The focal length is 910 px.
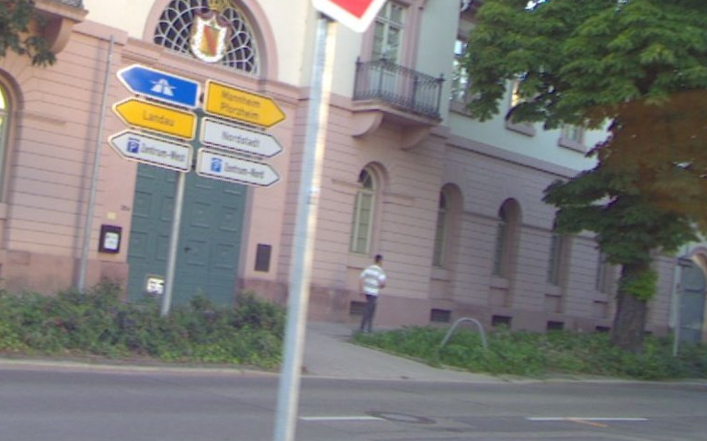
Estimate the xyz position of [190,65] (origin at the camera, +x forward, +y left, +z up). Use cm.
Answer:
(2051, 371, 342)

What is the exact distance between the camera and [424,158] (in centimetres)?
2587

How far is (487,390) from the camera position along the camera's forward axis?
15700 mm

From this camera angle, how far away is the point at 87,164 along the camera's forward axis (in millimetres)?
17945

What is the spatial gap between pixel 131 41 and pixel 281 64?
4601 millimetres

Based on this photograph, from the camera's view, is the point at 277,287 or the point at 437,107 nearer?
the point at 277,287

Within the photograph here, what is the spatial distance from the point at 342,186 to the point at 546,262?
10.6 meters

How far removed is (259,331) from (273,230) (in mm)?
8159

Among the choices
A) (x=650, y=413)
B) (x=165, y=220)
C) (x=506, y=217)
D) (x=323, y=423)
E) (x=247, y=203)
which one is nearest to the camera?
(x=323, y=423)

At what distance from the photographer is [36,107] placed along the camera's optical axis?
17.0 metres

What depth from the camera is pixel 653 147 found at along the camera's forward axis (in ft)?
73.2

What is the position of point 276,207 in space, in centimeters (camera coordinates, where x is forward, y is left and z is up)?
(2250, 194, 31)

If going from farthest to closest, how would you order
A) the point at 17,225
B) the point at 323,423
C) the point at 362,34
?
the point at 17,225, the point at 323,423, the point at 362,34

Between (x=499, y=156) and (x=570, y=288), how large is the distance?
237 inches

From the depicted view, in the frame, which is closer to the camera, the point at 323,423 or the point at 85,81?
the point at 323,423

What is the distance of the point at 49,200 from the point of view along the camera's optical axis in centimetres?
1731

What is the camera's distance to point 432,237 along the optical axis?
26.3 metres

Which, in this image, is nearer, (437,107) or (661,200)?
(661,200)

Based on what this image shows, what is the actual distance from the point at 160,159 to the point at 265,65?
369 inches

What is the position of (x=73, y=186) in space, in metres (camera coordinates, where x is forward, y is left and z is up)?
(17.71, 5.64, 0.68)

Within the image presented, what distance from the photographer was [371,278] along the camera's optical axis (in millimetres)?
22341

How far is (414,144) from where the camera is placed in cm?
2484

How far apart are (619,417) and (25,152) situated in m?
11.2
